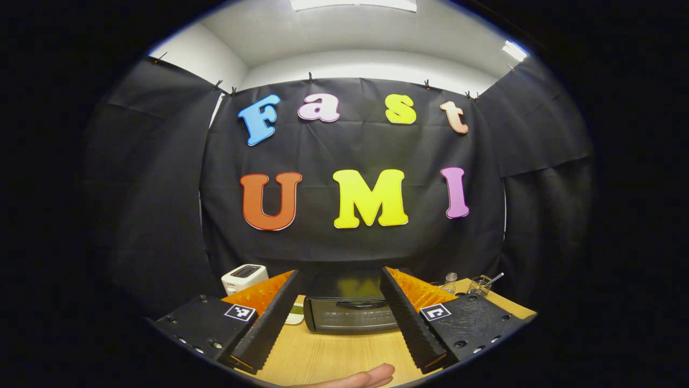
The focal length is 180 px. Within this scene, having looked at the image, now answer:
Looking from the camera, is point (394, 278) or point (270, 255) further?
point (270, 255)

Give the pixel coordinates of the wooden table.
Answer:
(334, 355)

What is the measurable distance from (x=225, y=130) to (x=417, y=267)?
128.7 centimetres

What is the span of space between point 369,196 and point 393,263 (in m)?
0.359

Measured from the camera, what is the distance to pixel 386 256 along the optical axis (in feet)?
2.263

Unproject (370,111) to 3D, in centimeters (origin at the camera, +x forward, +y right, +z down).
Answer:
(81.2, 15.0, -51.7)

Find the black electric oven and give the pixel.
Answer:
(350,317)

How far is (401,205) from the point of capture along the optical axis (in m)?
0.744

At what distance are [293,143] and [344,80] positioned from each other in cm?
57.5

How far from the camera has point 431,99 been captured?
2.768 feet

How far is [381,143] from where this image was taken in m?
0.792

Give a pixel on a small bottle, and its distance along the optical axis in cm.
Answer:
(450,281), 38.1 cm

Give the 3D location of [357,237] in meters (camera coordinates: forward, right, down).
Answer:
(0.716, 0.067, 0.200)

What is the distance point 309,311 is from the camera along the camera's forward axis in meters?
0.333

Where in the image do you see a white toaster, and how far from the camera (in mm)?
(245, 277), 476 mm

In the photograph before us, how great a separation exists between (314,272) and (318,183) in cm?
44.9

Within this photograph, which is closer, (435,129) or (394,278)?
(394,278)

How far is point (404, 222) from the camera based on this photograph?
72.9cm

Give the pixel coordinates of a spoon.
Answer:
(497, 277)

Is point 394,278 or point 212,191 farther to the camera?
point 212,191

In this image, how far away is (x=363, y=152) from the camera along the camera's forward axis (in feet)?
2.570

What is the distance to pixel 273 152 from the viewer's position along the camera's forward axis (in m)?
0.758
